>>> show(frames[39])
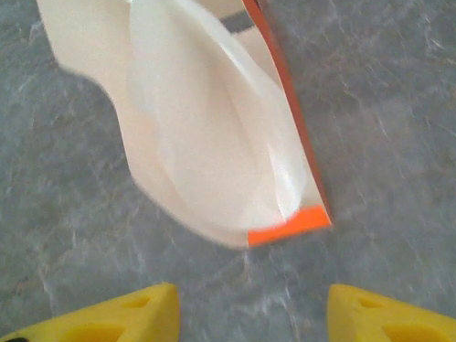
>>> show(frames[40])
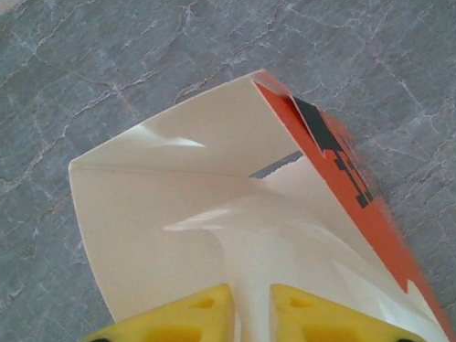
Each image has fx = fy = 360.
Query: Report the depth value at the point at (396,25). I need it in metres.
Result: 0.182
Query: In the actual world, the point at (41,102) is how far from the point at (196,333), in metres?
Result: 0.242
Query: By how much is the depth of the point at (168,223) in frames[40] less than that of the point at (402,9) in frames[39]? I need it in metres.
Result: 0.096
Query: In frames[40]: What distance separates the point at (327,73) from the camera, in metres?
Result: 0.192
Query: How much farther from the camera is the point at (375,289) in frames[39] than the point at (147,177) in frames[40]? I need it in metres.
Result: 0.092
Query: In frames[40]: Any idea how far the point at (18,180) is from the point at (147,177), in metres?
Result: 0.197
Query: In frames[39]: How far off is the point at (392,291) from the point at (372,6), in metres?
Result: 0.170
